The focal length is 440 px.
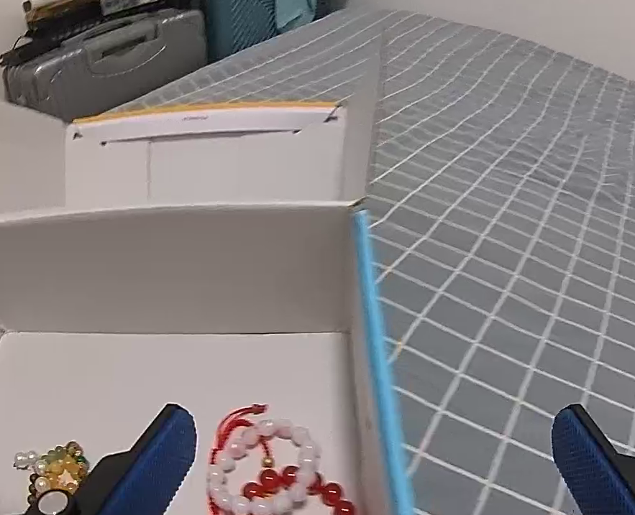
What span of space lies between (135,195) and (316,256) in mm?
299

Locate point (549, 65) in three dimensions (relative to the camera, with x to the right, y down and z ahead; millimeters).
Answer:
(536, -476, 883)

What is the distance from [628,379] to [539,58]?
0.894 meters

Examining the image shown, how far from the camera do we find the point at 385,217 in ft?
1.558

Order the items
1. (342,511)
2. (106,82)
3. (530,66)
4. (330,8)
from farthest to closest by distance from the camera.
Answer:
1. (330,8)
2. (530,66)
3. (106,82)
4. (342,511)

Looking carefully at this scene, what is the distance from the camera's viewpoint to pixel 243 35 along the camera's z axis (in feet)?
3.314

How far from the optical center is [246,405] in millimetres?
296

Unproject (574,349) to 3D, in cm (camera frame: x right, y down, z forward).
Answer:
(21.9, 7.7, 32.7)

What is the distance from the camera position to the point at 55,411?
285mm

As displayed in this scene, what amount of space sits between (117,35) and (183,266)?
757mm

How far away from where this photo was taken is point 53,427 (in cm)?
27.6

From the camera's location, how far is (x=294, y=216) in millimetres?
269

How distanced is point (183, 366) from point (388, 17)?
3.661 ft

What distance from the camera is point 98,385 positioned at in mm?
305

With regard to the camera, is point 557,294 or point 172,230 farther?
point 557,294

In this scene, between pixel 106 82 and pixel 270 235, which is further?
pixel 106 82

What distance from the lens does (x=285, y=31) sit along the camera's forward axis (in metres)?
1.112

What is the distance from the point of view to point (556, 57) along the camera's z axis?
90.7cm

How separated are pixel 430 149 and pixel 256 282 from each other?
409 mm

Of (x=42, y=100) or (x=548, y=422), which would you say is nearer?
(x=548, y=422)

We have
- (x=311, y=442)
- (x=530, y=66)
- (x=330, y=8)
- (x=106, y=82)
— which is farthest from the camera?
(x=330, y=8)

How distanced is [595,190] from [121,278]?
23.82 inches

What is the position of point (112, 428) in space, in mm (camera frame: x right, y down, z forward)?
(-152, 118, 278)
